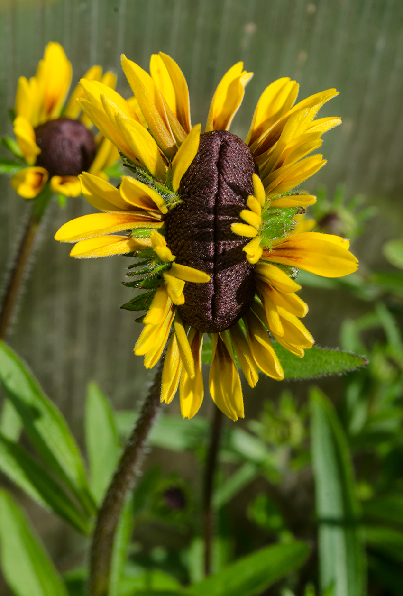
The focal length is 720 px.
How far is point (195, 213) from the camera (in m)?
0.149
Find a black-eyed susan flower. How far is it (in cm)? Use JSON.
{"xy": [210, 225], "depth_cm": 14.9}
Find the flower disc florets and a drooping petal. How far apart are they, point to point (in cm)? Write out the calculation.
Flower disc florets: pixel (214, 232), depth: about 14.9 cm
Drooping petal: pixel (102, 225), depth: about 14.7 cm
Offset across the image: about 2.3 cm
Depth offset = 14.9 - 14.7 = 0.2 cm
Distance = sqrt(offset across the image^2 + depth offset^2) = sqrt(2.3^2 + 0.2^2) = 2.3 cm
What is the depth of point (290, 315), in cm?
14.6
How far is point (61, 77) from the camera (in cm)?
21.0
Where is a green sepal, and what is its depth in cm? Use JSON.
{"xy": [140, 301], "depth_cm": 15.4}
